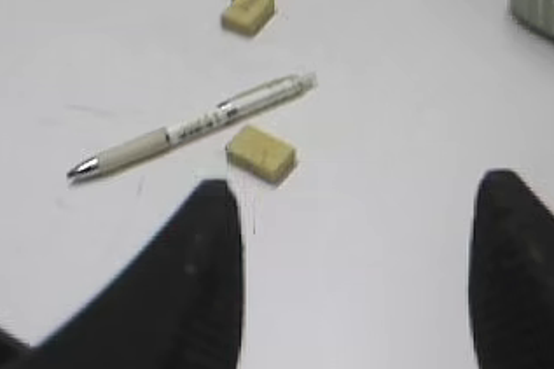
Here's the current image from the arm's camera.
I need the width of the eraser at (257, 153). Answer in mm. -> 22 millimeters.
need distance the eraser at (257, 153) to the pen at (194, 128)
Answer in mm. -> 42 millimeters.
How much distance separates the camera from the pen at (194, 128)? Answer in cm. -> 46.5 centimeters.
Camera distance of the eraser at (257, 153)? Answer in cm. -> 44.8 centimeters.
